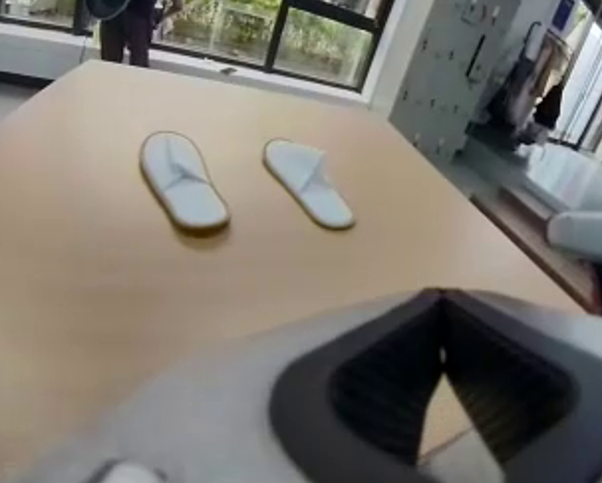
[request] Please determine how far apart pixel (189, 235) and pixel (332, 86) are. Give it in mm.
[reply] 2606 millimeters
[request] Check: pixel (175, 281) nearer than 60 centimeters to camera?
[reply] Yep
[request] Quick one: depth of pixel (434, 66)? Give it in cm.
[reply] 186.1 centimeters
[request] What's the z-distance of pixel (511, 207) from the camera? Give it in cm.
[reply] 197.5 centimeters
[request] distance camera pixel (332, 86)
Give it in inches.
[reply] 101.1 inches
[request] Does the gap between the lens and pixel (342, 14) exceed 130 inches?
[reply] Nope
